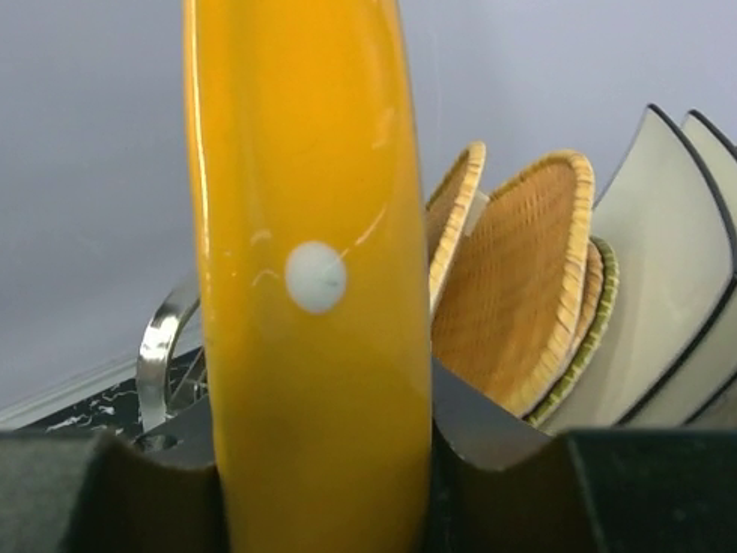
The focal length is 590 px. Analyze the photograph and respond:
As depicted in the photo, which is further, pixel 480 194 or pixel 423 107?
pixel 423 107

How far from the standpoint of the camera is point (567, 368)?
0.349m

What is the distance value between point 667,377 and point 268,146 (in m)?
0.280

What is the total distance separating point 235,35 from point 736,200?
32.9 cm

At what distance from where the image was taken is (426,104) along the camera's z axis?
2.634 ft

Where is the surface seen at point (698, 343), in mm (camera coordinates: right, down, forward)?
(150, 30, 271)

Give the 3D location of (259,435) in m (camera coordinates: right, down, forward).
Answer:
(-0.012, 0.018, 0.066)

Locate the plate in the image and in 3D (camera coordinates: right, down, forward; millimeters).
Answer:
(310, 235), at (-6, -4, 62)

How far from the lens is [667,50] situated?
1.846 feet

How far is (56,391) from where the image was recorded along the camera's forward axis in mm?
823

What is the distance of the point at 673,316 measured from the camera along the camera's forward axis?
0.971 ft

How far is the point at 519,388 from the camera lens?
323mm

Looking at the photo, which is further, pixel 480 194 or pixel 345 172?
pixel 480 194

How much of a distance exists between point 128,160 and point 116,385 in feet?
1.061

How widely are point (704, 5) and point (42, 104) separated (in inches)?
27.30

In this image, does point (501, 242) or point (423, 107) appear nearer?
point (501, 242)

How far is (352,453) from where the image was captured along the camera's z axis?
6.8 cm

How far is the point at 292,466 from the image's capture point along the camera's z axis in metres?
0.067
